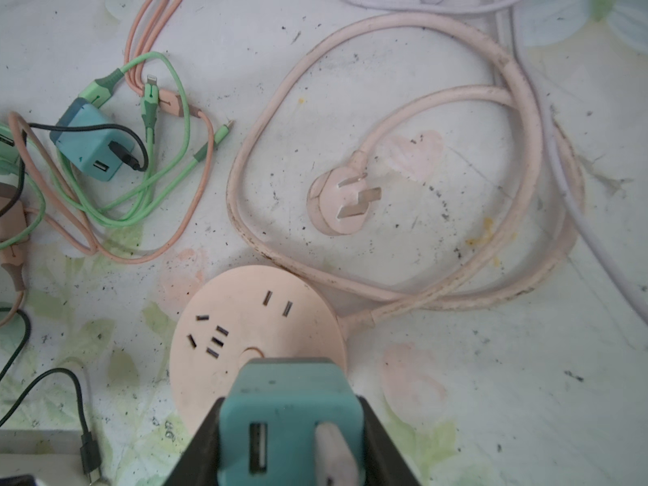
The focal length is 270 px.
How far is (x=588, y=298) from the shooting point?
0.160m

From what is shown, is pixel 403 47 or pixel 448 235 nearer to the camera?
pixel 448 235

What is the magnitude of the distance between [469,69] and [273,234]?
0.160 meters

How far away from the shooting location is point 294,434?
7.1 centimetres

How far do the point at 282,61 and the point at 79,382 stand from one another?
0.874 ft

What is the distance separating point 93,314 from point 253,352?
0.474 feet

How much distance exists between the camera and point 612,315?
15.8 centimetres

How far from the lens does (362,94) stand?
196 millimetres

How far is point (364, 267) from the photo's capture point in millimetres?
174

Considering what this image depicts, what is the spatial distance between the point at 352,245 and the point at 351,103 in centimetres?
9.3

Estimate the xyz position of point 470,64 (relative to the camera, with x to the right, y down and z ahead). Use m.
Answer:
(0.092, -0.106, 0.192)

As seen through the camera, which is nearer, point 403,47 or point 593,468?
point 593,468

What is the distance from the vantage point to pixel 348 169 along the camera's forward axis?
16.0 centimetres

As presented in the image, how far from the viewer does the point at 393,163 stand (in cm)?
18.5

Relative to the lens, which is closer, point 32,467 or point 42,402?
point 32,467

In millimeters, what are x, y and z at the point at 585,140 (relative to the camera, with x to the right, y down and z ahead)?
(146, -54, 177)

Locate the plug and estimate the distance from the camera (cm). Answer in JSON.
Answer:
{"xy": [289, 404], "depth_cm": 7.3}

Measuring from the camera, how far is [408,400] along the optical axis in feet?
0.515
